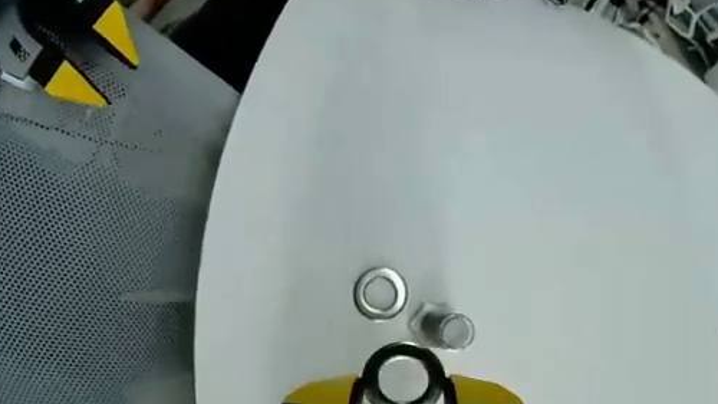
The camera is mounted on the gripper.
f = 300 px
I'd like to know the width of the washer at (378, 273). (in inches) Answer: Somewhere near 1.4 in.
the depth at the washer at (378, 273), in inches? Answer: I'd estimate 8.2 in.
